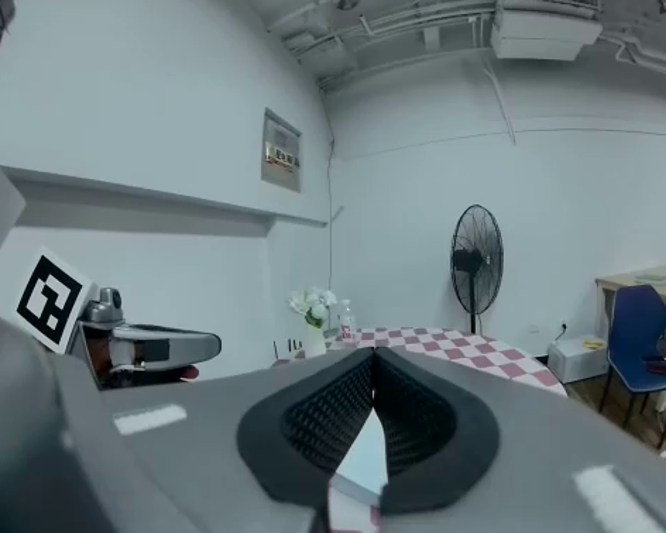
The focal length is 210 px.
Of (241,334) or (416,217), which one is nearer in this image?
(241,334)

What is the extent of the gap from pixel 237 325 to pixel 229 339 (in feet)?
0.327

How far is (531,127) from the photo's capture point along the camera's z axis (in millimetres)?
1105

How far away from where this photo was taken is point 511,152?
1236mm

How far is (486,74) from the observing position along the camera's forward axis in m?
1.205

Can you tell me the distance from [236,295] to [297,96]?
1660 millimetres

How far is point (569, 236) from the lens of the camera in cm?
107.2

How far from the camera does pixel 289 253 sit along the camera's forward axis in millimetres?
1611

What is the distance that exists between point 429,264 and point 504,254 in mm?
633

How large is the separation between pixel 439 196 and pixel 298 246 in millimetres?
1241

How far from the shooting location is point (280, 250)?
1515mm

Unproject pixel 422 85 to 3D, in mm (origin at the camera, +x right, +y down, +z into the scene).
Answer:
(799, -1757, 1520)

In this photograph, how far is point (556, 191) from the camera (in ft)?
3.555

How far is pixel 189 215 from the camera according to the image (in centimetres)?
105.8

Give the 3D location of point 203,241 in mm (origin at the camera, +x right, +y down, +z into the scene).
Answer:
(-721, -124, 1136)

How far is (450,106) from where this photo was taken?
1.430 m

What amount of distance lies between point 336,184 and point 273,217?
0.857 m

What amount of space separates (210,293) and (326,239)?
1.170 metres

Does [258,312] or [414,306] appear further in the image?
[414,306]

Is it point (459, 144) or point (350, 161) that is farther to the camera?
point (350, 161)

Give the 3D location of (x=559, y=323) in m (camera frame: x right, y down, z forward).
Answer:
(1.831, 0.542, 1.162)
